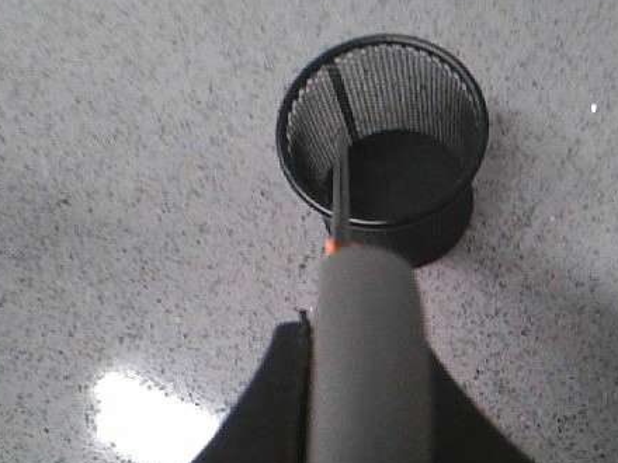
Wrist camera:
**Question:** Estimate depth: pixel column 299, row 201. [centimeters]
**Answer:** 38.5 cm.

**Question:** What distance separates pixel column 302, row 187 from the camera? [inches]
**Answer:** 10.9 in.

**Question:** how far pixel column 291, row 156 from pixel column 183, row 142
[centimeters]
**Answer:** 13.6 cm.

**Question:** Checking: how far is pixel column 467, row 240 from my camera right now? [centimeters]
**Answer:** 36.2 cm.

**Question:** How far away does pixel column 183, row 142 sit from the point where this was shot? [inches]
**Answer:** 16.1 in.

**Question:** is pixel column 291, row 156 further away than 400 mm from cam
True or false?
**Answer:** False.

